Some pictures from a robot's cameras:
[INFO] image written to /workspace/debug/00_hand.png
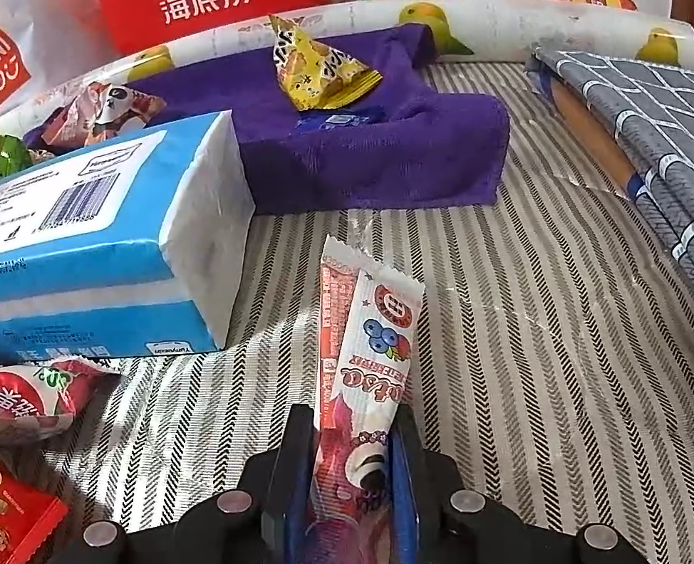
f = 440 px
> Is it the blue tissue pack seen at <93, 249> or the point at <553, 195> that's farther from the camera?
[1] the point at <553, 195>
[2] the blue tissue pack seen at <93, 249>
[1] the point at <553, 195>
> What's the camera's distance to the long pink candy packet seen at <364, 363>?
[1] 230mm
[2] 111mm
[2] 111mm
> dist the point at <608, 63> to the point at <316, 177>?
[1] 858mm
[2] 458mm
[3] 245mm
[3] 245mm
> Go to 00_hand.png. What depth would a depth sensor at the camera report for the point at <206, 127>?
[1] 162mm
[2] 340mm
[1] 162mm
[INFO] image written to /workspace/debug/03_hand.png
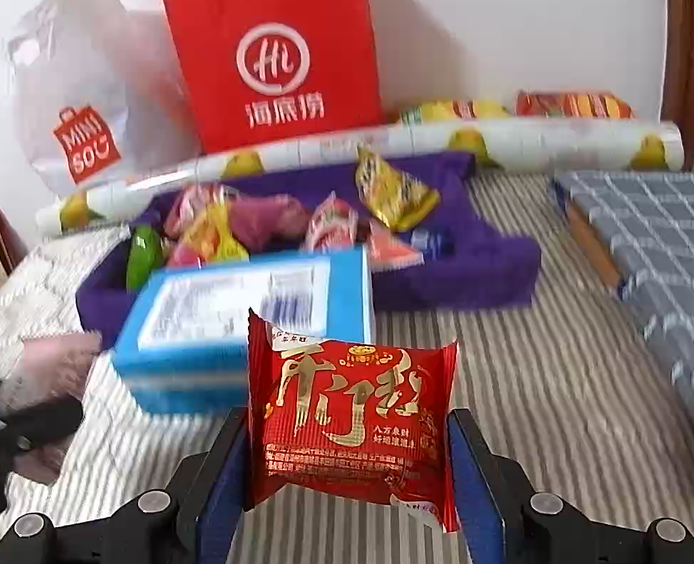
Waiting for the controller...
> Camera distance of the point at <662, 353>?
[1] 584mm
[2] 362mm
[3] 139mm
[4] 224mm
[4] 224mm
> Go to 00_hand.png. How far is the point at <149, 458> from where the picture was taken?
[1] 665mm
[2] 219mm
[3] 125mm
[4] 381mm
[3] 125mm
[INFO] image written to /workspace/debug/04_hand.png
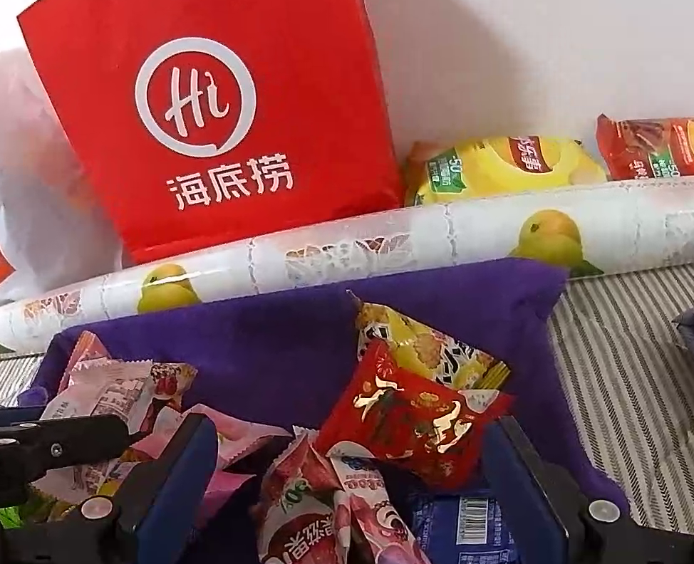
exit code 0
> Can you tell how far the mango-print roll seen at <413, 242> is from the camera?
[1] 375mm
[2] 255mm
[2] 255mm
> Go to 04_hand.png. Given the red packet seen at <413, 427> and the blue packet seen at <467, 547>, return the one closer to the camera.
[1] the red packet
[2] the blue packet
[2] the blue packet
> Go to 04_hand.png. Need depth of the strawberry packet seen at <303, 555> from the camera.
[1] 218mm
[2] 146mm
[2] 146mm
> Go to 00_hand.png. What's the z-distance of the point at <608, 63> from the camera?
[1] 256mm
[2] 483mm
[1] 256mm
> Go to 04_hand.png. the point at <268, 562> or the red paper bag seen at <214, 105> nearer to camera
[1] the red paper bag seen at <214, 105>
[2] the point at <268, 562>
[2] the point at <268, 562>
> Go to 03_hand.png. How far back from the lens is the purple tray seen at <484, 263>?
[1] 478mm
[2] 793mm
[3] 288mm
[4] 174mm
[3] 288mm
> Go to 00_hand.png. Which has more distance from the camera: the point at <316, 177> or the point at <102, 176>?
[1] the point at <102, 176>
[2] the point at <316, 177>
[2] the point at <316, 177>
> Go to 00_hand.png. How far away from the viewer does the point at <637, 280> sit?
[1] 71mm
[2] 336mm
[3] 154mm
[3] 154mm
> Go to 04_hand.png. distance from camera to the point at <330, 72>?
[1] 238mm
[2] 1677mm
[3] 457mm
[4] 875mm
[1] 238mm
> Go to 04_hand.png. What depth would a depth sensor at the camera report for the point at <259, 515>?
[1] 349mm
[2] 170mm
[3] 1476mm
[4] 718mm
[2] 170mm
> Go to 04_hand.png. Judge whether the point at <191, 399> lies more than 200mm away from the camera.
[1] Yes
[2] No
[1] Yes
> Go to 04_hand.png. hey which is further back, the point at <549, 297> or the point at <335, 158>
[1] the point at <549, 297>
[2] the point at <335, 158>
[2] the point at <335, 158>
